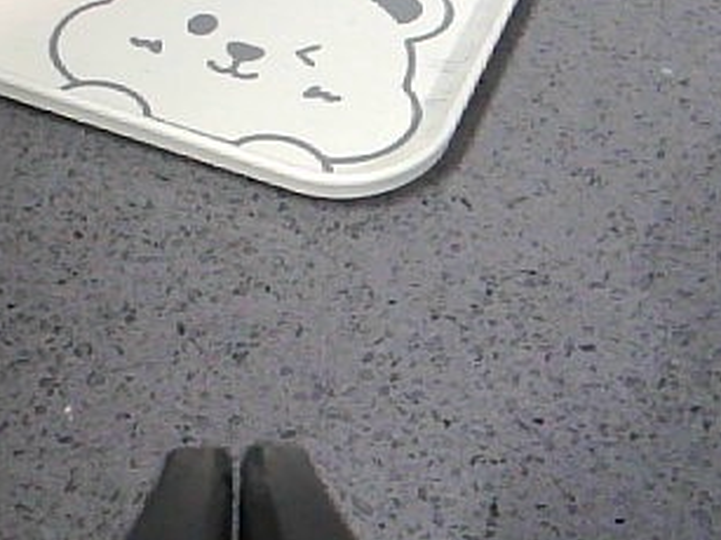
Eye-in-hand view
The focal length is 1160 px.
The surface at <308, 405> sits 267 mm from the camera.
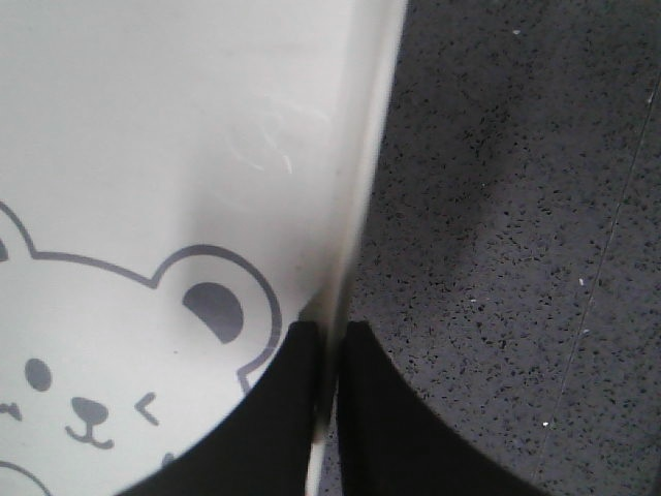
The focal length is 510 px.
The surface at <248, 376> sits 155 mm from the camera.
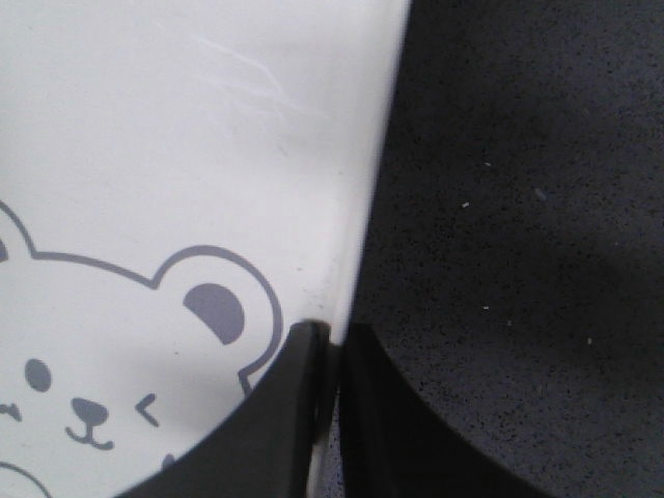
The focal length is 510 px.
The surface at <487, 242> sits 267 mm from the camera.
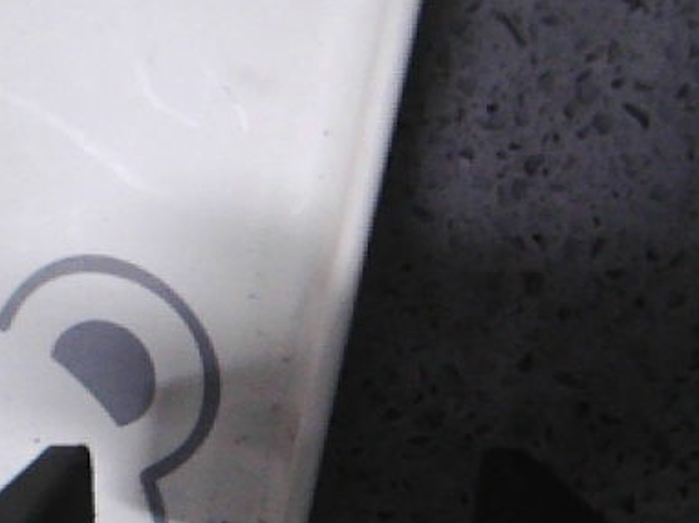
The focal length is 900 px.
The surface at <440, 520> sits 131 mm from the camera.
